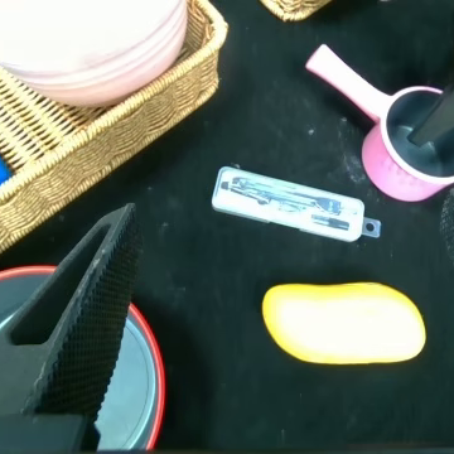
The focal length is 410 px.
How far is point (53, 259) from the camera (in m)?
0.303
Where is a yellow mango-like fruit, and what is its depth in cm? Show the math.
Location: (348, 323)
Endpoints: (266, 325), (423, 322)
Apparent size = √((423 − 266)² + (325 − 322)²) = 157 px
Real size ≈ 11.3 cm
Depth = focal length × real size / apparent size = 410 × 11.3 / 157 = 29.5 cm
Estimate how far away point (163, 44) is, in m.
0.269
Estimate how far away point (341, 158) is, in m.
0.369
